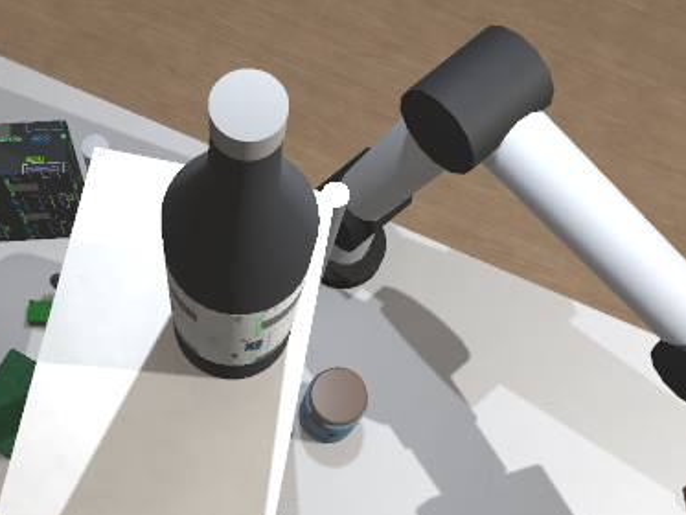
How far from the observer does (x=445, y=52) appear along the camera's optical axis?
2.343m

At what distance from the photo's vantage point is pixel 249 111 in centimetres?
38.4

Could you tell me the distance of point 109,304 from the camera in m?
0.661

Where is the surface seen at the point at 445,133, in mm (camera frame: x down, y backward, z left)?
(-93, -793, -76)

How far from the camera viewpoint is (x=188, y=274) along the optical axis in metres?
0.480

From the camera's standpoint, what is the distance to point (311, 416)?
1116 mm

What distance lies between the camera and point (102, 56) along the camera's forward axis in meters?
2.241

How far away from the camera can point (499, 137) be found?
2.600 feet

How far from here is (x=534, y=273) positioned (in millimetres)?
2195

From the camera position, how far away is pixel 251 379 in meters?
0.656
